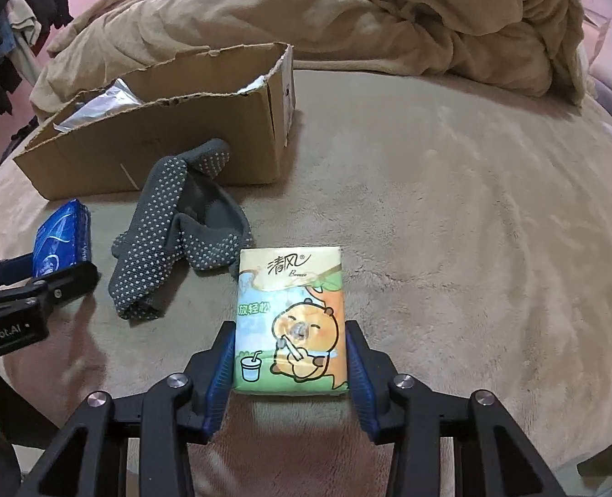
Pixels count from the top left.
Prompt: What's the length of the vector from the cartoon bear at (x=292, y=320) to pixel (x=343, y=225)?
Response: 74 mm

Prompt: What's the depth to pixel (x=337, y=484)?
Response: 92 mm

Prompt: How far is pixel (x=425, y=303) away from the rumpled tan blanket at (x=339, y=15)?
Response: 365 mm

